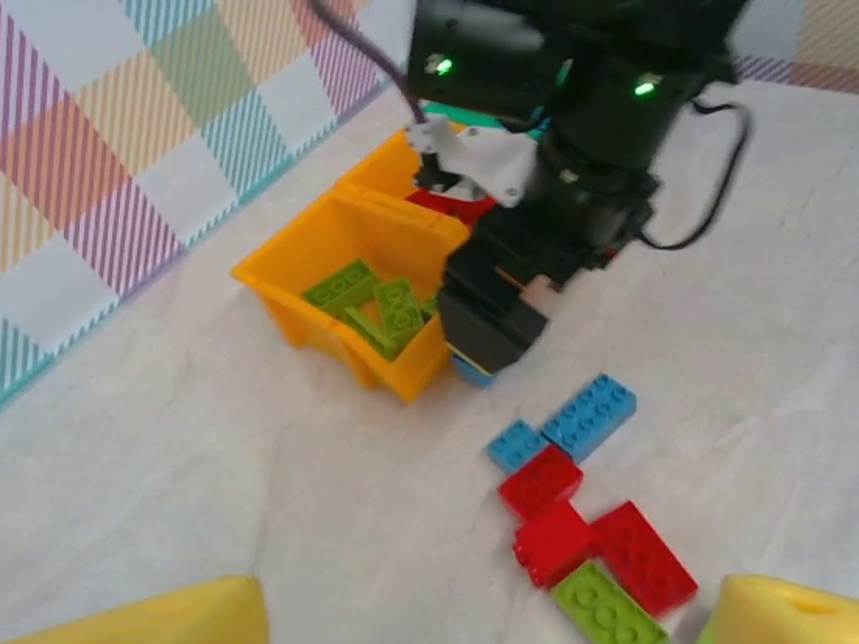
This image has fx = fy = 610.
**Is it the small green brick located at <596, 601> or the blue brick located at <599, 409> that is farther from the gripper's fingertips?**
blue brick

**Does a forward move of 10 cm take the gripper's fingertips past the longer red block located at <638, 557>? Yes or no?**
no

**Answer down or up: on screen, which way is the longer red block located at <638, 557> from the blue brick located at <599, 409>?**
down

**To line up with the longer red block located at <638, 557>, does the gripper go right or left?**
right

